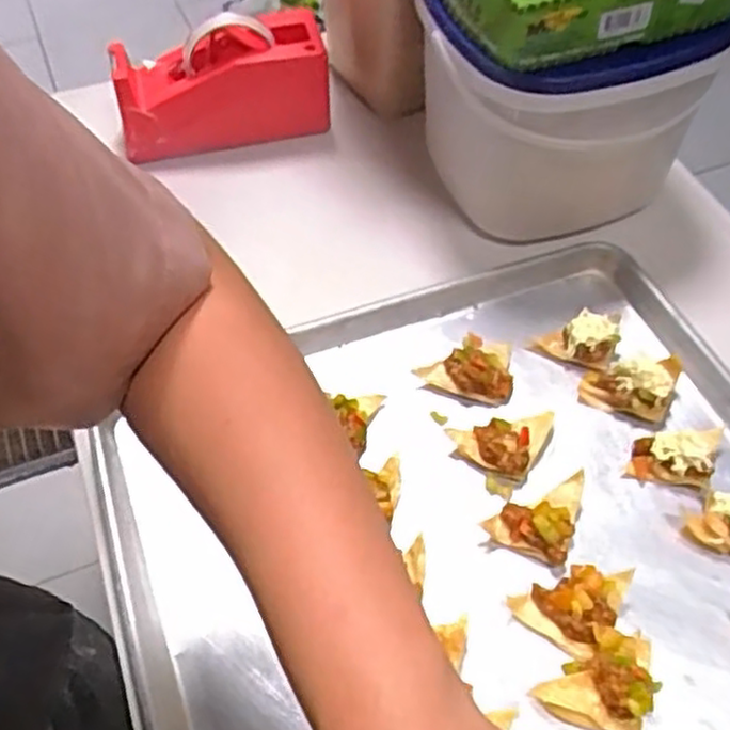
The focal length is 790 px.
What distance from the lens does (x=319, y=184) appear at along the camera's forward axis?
0.78m

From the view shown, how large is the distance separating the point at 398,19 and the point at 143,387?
55.0 cm

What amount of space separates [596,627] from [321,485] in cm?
28.0

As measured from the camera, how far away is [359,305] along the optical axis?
25.14 inches

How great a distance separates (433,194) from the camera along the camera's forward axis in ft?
2.52

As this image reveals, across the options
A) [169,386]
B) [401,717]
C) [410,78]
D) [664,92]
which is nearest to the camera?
[401,717]

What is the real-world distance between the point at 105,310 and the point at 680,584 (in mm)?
427

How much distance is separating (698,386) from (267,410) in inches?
17.27

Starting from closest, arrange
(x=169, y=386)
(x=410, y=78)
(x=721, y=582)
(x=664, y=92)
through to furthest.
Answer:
(x=169, y=386) < (x=721, y=582) < (x=664, y=92) < (x=410, y=78)

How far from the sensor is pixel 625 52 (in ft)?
1.89

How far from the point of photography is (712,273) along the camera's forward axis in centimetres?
71.1

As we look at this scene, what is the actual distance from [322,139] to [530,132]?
26.7 cm

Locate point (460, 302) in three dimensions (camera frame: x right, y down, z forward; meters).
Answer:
(0.079, -0.052, 0.666)

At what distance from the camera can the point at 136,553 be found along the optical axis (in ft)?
1.72

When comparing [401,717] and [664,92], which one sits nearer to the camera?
[401,717]

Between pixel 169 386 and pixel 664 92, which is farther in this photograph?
pixel 664 92

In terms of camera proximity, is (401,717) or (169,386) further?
(169,386)

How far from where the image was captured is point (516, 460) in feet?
1.84

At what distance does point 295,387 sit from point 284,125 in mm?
536

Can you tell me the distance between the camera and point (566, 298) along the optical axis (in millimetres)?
683

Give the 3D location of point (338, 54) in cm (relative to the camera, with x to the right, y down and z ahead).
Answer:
(-2.9, -33.8, 86.6)

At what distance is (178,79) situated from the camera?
761 mm

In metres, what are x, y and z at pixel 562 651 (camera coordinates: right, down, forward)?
(0.123, 0.178, 0.495)
